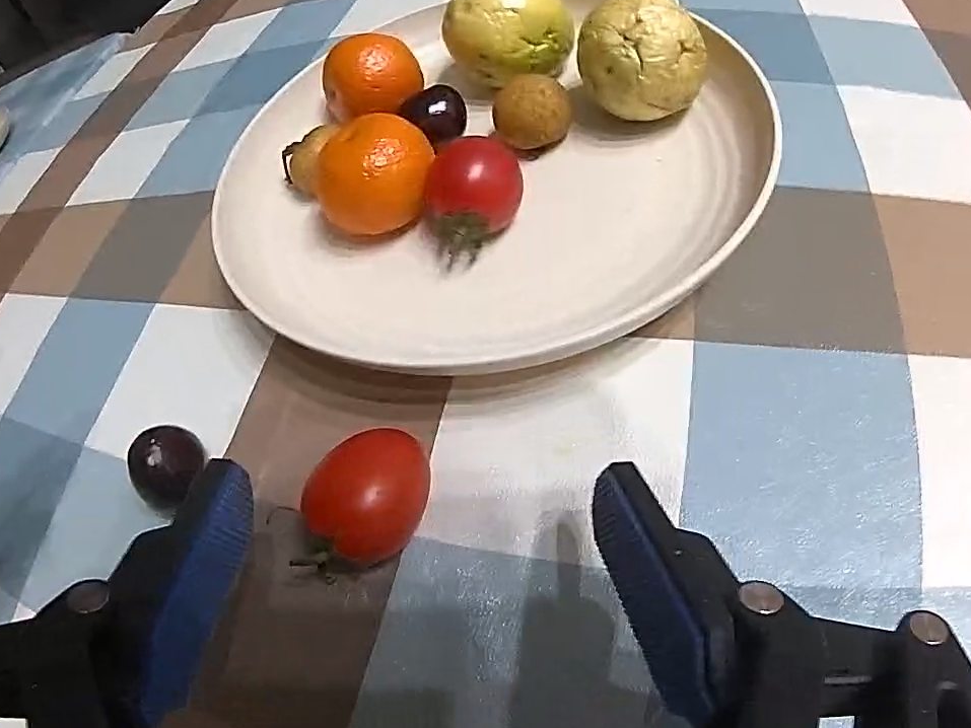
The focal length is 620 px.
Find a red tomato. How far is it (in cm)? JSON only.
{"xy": [365, 496], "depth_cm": 13.6}
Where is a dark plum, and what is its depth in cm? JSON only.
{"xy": [167, 454], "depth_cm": 16.4}
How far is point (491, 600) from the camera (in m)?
0.136
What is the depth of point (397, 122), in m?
0.195
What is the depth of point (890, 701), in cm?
5.2
